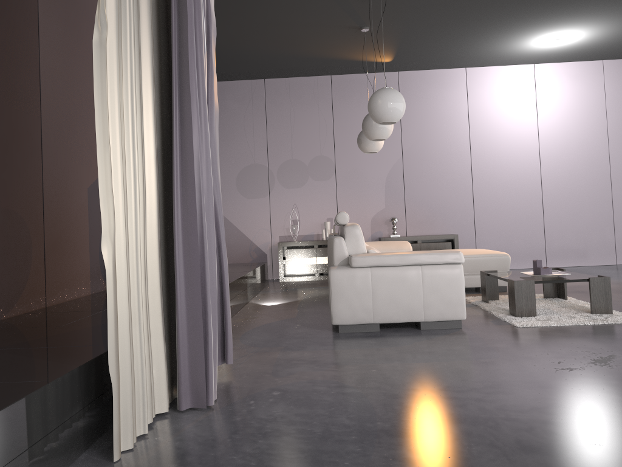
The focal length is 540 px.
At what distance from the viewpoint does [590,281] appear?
3.95 meters

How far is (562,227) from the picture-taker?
7835mm

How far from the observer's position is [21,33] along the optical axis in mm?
3403

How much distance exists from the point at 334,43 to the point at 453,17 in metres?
1.45

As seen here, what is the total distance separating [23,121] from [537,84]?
698 cm

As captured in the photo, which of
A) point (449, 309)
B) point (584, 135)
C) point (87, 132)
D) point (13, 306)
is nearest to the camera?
point (13, 306)

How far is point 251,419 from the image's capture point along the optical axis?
211 cm

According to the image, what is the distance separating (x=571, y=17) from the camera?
6.16 meters

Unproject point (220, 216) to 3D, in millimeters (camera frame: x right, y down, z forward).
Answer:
(-478, 52, 2834)

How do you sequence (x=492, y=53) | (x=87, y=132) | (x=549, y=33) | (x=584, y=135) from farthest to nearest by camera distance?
(x=584, y=135) → (x=492, y=53) → (x=549, y=33) → (x=87, y=132)

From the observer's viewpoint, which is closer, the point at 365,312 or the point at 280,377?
the point at 280,377

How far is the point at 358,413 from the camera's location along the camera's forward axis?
2.13 meters

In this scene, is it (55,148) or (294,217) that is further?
(294,217)

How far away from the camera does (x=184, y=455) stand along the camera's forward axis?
1.80 metres

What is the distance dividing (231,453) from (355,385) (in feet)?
2.77

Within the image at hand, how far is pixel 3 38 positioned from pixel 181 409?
2.46m

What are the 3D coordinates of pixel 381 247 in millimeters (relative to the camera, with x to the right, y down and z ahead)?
(811, 461, 6168)

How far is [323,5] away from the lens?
5489mm

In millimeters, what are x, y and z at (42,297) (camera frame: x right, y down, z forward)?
(-1749, 590, 3500)

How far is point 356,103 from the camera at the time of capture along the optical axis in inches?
316

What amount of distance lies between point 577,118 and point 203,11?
687 cm

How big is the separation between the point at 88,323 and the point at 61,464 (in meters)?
1.14

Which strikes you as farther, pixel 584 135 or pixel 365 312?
pixel 584 135
